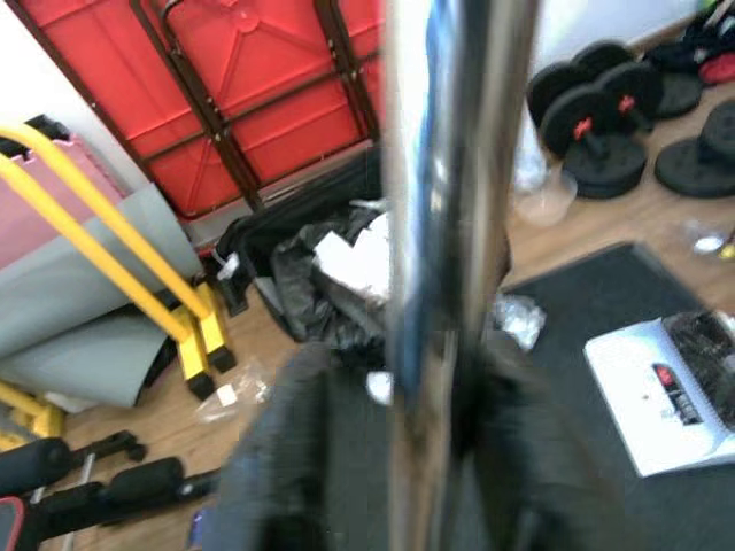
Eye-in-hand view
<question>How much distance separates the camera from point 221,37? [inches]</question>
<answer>Roughly 39.4in.</answer>
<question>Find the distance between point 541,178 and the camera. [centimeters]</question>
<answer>Roughly 114.1cm.</answer>
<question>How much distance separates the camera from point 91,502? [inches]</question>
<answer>Roughly 30.9in.</answer>
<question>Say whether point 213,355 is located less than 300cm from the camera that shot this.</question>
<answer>Yes.</answer>
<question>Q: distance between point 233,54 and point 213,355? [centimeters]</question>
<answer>Roughly 68.7cm.</answer>
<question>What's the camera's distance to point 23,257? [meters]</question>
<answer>Roughly 1.038m.</answer>
